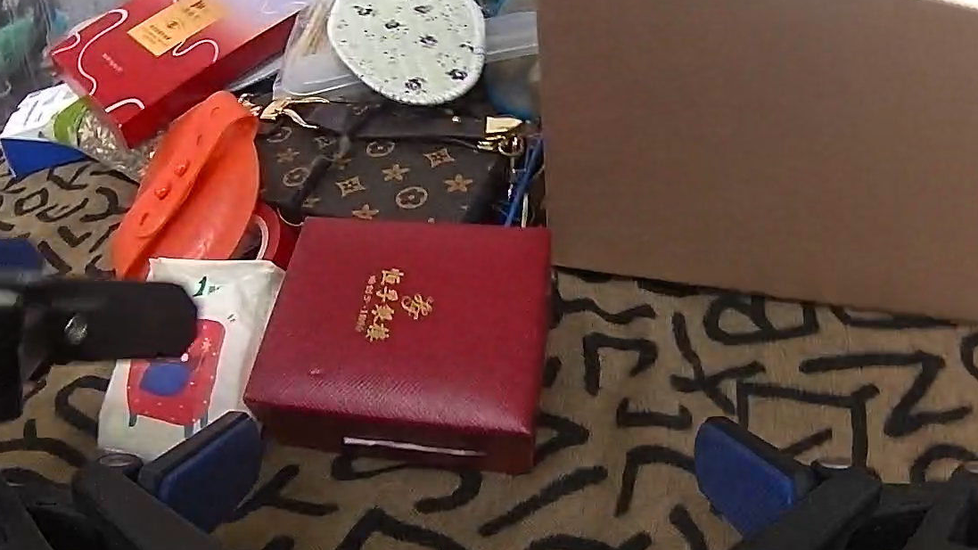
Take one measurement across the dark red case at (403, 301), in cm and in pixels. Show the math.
Actual size ~ 6.9 cm
Edge pixels: (387, 450), (412, 221)
Apparent size = sqrt((412 - 387)**2 + (450 - 221)**2) = 230 px
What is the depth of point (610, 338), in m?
0.220
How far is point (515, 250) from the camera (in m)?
0.193
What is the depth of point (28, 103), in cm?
36.8
